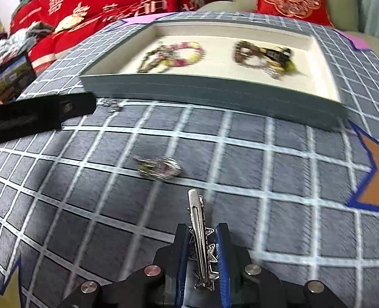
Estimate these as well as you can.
If you measured straight from the silver hair clip at x=201, y=235 to the surface at x=144, y=166 with a ruler, what would you get? A rough figure will do. Don't use digits. Seventy-five millimetres.
If you measured straight from the surface at x=373, y=122 to the heart charm at x=159, y=167 with a ruler, what would you get? A rough figure will do. Don't use digits. Two hundred forty-five millimetres.
If you measured straight from the surface at x=184, y=220 to the surface at x=58, y=134 with a ruler, what would you get? A rough figure will do. Don't use digits. One hundred eighty-four millimetres.
If you measured straight from the surface at x=321, y=134 to the surface at x=104, y=148 with a ruler, what would you get? A rough figure will do. Don't use digits. Two hundred one millimetres.
How much distance separates the camera from the silver hair clip at x=201, y=235? A rough figure will do. Don't use digits. One hundred sixteen millimetres.
